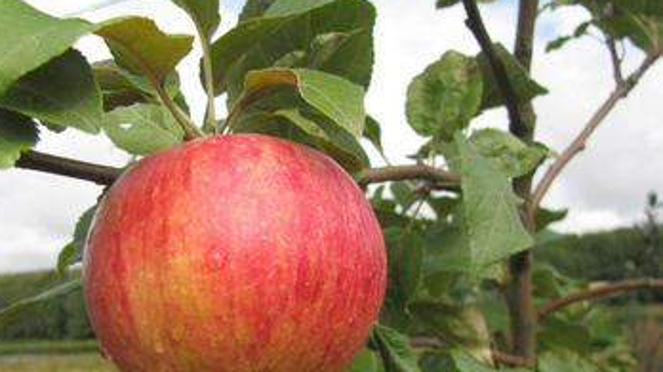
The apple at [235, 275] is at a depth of 9.2 inches.
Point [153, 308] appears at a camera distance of 9.4 inches.
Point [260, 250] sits 9.2 inches from the camera.
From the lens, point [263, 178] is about 9.5 inches away.
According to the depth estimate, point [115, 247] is 9.7 inches from the camera.
